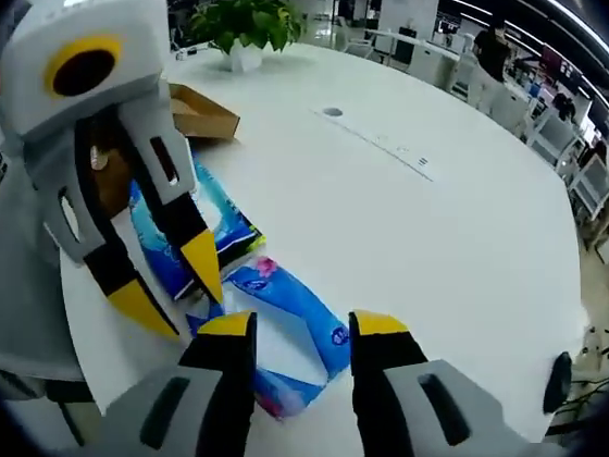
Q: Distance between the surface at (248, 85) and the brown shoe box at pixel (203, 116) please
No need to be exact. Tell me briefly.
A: The distance is about 344 millimeters.
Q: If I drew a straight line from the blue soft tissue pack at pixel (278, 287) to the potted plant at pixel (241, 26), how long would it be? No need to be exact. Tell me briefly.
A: Close to 716 millimeters.
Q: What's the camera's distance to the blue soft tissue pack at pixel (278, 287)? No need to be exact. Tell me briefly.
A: The depth is 171 millimeters.
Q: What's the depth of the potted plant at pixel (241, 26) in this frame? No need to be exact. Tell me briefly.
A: 459 millimeters from the camera.
